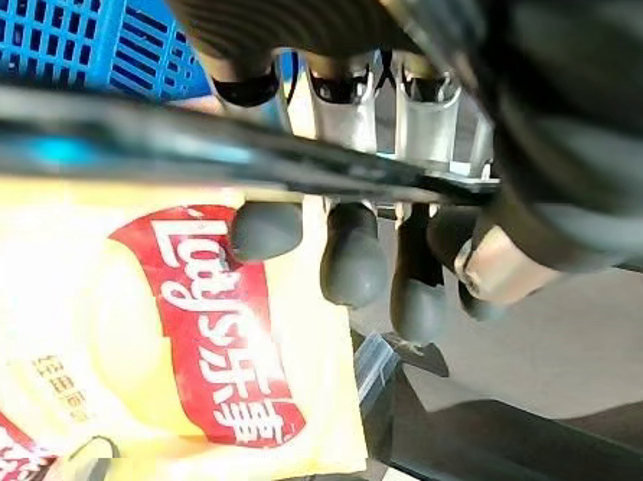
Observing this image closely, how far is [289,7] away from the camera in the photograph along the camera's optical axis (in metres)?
0.074

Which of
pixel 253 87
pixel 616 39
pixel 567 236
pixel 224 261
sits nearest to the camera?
pixel 616 39

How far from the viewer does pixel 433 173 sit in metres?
0.094

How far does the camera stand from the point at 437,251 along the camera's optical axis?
118 millimetres

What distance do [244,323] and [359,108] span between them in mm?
111

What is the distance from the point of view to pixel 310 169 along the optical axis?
2.52 inches

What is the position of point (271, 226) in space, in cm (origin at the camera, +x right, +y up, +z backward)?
(-1.2, 0.3, -11.0)

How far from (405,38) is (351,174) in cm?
2.5

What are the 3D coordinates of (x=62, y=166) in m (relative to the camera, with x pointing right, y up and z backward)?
(-0.024, 0.007, -0.045)

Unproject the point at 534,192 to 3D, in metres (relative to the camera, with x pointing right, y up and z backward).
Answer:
(0.031, 0.007, -0.065)

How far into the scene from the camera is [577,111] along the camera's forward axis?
2.10 inches

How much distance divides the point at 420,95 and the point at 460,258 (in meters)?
0.044

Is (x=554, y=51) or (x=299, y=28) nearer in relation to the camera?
(x=554, y=51)

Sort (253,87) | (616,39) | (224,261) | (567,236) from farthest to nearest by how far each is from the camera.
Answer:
(224,261) > (253,87) > (567,236) > (616,39)

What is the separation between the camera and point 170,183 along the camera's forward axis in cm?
5.4

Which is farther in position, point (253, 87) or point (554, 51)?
point (253, 87)

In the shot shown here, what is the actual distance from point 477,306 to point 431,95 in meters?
0.055

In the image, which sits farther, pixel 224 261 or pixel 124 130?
pixel 224 261

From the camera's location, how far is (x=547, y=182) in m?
0.062

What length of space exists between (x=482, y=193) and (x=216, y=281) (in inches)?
5.06

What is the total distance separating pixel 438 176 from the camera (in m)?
0.094

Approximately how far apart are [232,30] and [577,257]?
2.69 inches

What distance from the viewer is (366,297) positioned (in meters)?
0.117
